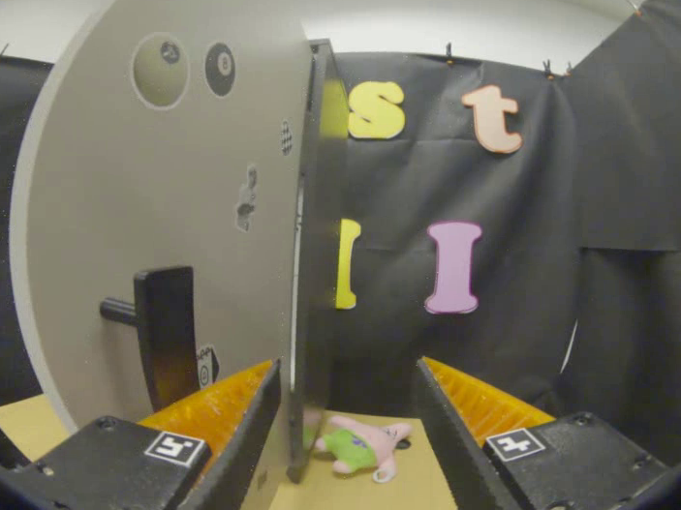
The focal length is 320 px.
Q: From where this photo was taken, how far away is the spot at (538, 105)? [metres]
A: The spot at (538, 105) is at a depth of 0.852 metres.
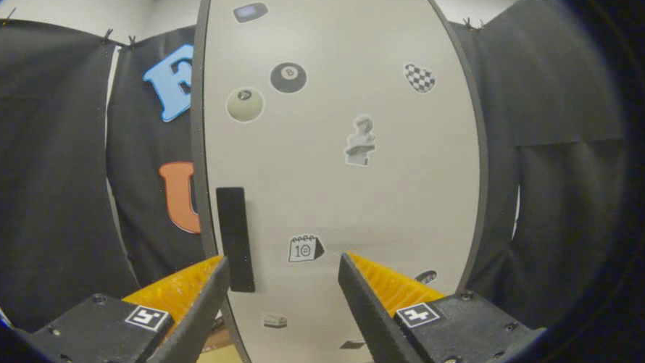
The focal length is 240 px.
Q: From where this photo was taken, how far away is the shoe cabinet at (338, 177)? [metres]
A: The shoe cabinet at (338, 177) is at a depth of 0.259 metres.
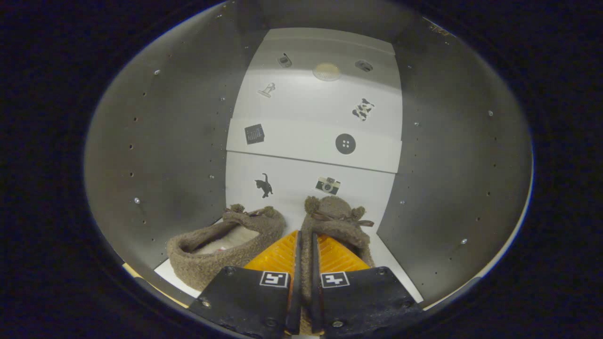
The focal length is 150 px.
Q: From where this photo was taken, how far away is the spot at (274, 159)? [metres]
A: The spot at (274, 159) is at a depth of 0.199 metres.
